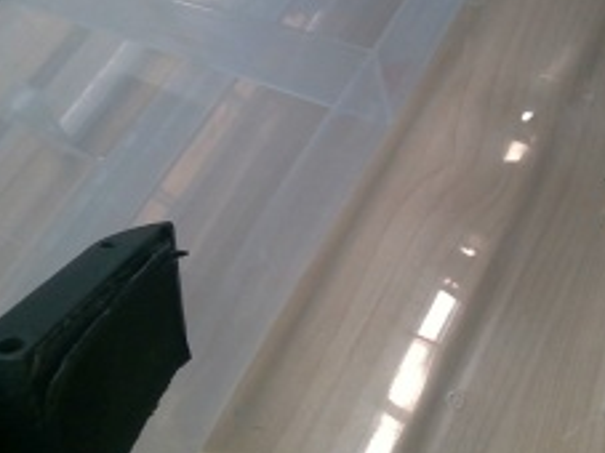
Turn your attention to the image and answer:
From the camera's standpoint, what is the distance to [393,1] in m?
0.33

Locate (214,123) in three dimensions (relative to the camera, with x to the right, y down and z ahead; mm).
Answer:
(-47, -57, 326)

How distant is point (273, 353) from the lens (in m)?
0.26

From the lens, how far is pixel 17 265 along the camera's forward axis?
1.041 ft

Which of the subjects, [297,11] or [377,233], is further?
[297,11]

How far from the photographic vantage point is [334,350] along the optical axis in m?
0.25

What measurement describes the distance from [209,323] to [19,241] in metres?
0.12

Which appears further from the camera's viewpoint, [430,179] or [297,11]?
[297,11]

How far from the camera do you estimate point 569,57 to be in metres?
0.28

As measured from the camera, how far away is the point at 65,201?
32.8 centimetres

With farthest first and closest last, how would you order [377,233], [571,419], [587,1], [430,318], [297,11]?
[297,11], [587,1], [377,233], [430,318], [571,419]

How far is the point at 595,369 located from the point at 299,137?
180mm

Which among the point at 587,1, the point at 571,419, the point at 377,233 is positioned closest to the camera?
the point at 571,419

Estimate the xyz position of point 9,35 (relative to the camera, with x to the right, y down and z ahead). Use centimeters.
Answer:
(-19.1, -12.6, 40.2)

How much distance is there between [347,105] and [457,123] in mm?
59

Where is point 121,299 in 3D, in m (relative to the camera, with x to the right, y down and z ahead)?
(-0.023, 0.009, 0.079)

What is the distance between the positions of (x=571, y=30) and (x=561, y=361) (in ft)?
0.58

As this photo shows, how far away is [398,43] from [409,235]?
4.54 inches

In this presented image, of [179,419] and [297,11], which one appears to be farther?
[297,11]

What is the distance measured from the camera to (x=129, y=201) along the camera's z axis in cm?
31.7

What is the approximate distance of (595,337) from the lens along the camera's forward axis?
0.736 ft

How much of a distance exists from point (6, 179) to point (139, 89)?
0.09 meters

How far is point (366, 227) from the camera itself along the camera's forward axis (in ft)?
0.90
